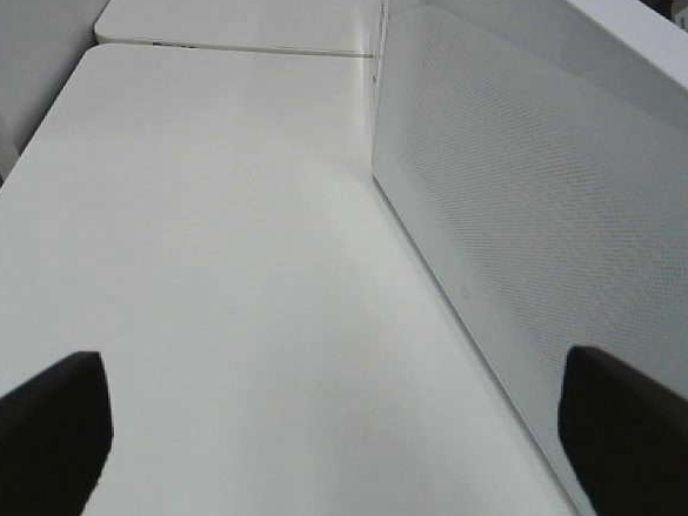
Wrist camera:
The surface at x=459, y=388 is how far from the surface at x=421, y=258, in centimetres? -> roughly 11.9 centimetres
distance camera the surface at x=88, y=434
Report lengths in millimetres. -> roughly 111 millimetres
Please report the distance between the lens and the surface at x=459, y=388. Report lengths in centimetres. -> roughly 40.3 centimetres
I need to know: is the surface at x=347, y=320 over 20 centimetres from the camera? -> yes
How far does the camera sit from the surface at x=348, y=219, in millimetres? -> roughly 507 millimetres
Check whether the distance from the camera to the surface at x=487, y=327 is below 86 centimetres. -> yes
